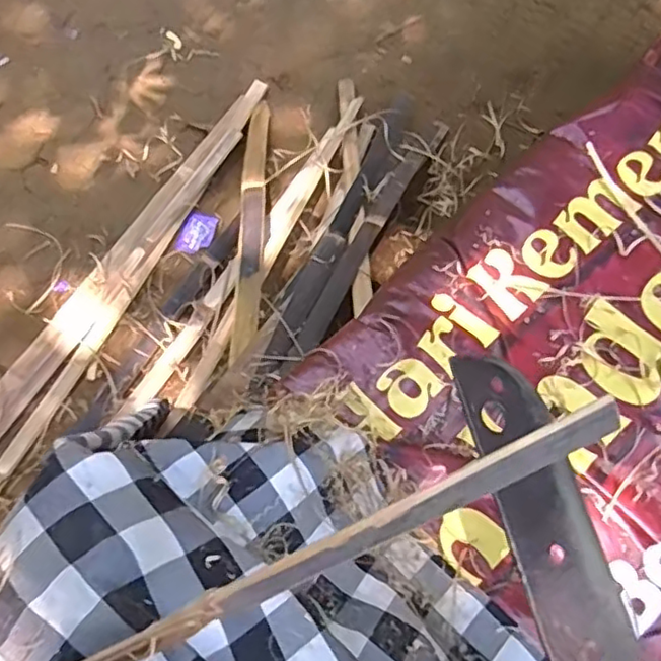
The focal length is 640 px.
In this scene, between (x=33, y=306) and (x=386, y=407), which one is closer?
(x=386, y=407)

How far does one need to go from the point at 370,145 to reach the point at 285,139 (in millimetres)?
165

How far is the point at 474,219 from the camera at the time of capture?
70.1cm

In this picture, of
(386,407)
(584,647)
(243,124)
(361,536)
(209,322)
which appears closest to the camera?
(361,536)

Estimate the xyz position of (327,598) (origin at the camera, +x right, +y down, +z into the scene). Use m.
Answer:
(-0.002, 0.203, 0.481)

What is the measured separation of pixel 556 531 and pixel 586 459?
21.8cm

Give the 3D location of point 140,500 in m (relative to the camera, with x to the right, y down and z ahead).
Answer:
(-0.118, 0.106, 0.399)

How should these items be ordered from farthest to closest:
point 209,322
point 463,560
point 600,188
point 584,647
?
point 209,322, point 600,188, point 463,560, point 584,647

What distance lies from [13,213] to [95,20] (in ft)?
1.518

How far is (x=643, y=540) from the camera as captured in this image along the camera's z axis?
21.46 inches

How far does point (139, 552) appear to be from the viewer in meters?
0.374

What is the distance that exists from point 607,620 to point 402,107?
39.31 inches

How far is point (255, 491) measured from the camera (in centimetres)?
48.6

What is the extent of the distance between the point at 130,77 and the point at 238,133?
0.893 feet

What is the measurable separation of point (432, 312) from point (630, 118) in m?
0.324

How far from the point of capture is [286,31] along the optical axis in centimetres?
132.5

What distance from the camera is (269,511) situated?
48.0 cm

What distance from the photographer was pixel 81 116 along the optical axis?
126.6cm

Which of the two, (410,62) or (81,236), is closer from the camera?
(81,236)

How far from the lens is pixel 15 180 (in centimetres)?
122.4

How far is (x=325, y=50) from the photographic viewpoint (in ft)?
4.306

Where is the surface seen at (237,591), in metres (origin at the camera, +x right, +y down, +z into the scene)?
(-0.047, 0.131, 0.321)

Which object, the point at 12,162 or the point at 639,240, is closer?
the point at 639,240
